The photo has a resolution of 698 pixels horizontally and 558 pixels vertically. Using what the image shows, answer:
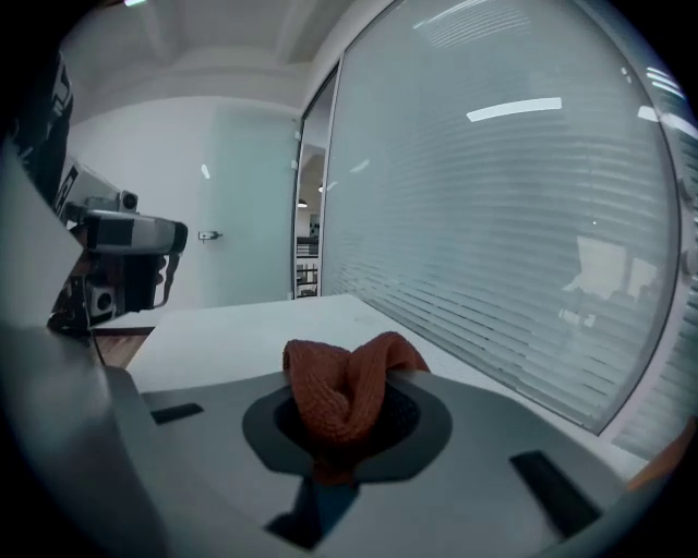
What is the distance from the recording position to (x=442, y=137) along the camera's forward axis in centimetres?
28.8

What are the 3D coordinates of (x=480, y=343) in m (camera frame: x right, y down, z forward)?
(0.260, 0.134, 0.265)

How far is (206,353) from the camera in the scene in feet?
0.79

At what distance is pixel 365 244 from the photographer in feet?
1.88

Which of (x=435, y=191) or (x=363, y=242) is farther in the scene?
(x=363, y=242)

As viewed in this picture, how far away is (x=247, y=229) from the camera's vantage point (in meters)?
1.46

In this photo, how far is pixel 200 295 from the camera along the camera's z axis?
4.352 ft

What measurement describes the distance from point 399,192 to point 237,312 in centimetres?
57.5

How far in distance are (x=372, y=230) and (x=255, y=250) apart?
145.2 centimetres

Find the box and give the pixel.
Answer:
[328, 505]

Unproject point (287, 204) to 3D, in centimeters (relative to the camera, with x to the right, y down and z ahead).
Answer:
(-66.8, -77.4, 160.8)

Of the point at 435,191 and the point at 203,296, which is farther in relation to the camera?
the point at 203,296

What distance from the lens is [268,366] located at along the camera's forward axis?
25.1cm

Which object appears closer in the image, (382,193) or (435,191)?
(435,191)

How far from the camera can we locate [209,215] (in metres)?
1.24

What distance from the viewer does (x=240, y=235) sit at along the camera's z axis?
4.711 feet

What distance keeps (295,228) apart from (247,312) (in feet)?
4.79

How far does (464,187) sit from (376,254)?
1.026ft

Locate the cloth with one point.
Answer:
(340,391)
